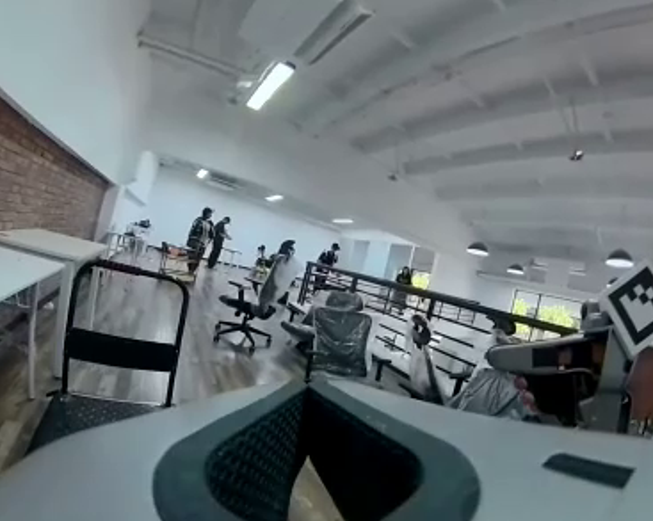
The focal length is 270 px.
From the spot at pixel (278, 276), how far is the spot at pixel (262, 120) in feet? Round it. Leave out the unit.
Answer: 10
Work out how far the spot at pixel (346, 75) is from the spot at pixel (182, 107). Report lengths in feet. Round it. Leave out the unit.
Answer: 8
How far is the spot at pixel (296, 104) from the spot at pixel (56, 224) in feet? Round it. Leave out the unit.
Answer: 12
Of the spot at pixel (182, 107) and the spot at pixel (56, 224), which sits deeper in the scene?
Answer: spot at pixel (182, 107)
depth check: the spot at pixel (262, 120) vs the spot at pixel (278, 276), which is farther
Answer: spot at pixel (262, 120)
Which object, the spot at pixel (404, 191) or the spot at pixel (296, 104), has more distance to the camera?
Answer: spot at pixel (404, 191)
